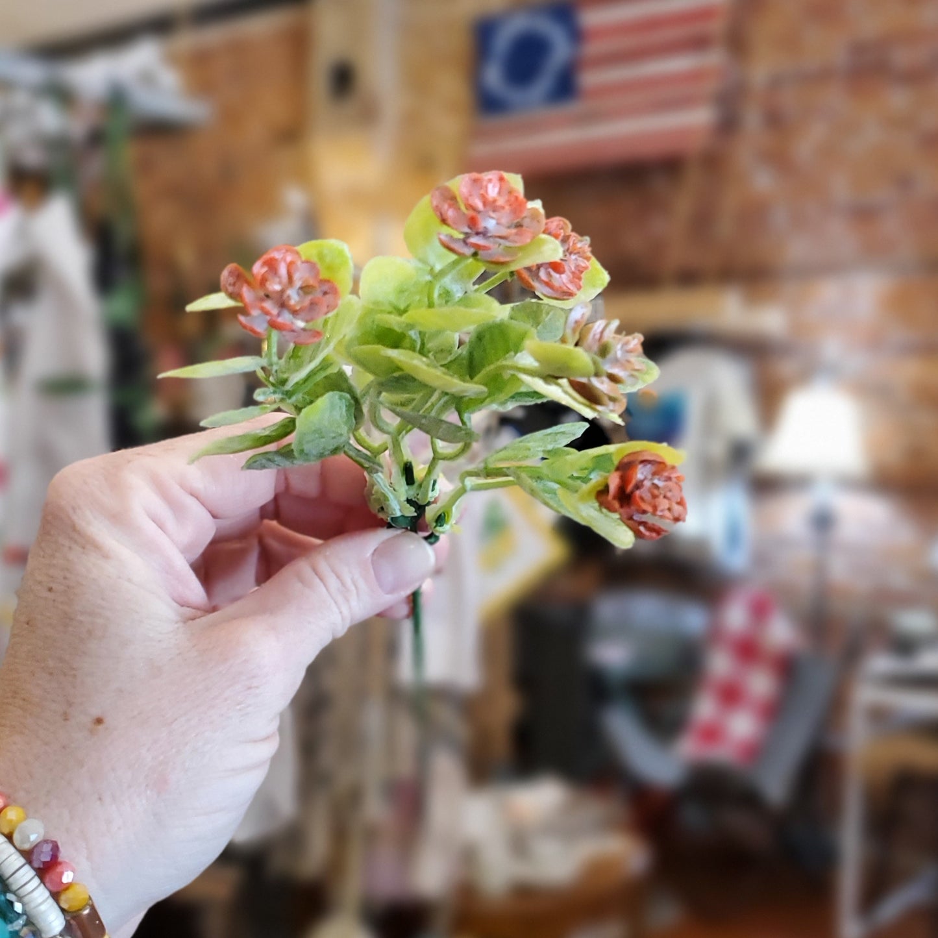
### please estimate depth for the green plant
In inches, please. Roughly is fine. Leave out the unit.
14

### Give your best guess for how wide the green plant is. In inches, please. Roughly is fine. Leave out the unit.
5

